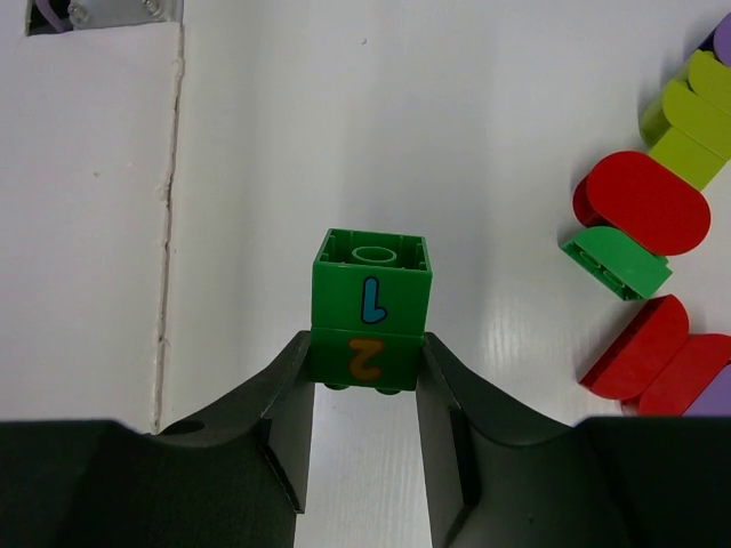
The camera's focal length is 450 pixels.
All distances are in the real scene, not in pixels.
What's the spatial distance between pixel (567, 90) and pixel (396, 61)?
10.7 centimetres
I need to know: is pixel (107, 95) nearer the camera than pixel (567, 90) is?
no
Estimate depth: pixel (480, 357).
26.6 centimetres
i need the depth for pixel (50, 317)
31.8 centimetres
Find the depth of pixel (226, 371).
29.5 centimetres
What's the straight distance from pixel (480, 357) over to pixel (226, 371)?
16.3 centimetres
From this vantage point, how far off is pixel (396, 61)?
28.7 centimetres
Pixel (519, 271) is how far from the camera?
26.5 centimetres
